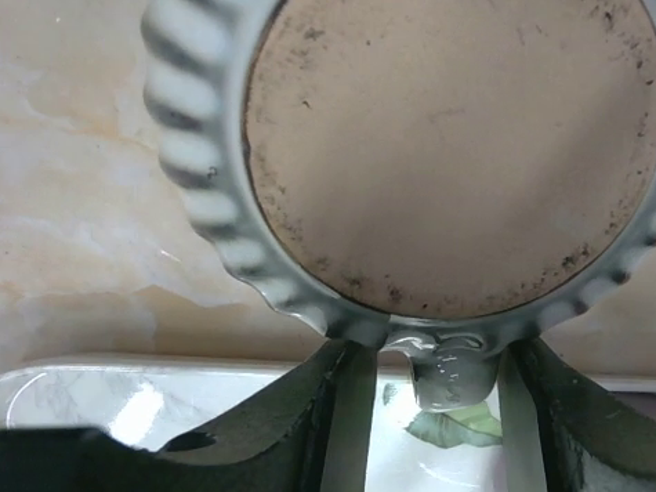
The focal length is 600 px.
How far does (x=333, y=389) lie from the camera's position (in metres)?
0.096

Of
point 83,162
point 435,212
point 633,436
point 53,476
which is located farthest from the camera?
point 83,162

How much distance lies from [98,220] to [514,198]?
12.5 centimetres

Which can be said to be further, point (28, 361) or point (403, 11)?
point (28, 361)

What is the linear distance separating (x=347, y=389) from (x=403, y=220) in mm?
30

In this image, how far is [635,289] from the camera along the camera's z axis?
174mm

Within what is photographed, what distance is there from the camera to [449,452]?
0.661 ft

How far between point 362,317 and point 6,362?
0.143 m

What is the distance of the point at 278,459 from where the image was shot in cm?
6.5

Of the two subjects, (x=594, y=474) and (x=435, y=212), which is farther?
(x=435, y=212)

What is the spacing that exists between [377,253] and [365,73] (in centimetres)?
2.9

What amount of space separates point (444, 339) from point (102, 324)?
12.1 cm

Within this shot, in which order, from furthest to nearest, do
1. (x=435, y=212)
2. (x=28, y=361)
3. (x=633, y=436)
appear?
1. (x=28, y=361)
2. (x=435, y=212)
3. (x=633, y=436)

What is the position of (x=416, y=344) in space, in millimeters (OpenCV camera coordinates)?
(17, 19, 111)

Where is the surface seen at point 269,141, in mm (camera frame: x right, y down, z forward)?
(-8, -15, 90)

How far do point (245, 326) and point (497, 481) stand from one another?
10.4 centimetres

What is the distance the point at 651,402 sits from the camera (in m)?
0.181

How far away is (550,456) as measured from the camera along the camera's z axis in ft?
0.239

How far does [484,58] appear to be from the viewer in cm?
8.2

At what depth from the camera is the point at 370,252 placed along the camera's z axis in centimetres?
9.7

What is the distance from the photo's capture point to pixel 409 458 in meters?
0.204

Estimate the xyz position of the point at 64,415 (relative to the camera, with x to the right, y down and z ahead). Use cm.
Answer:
(-8.2, 5.4, 20.4)

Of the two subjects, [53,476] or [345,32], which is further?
[345,32]
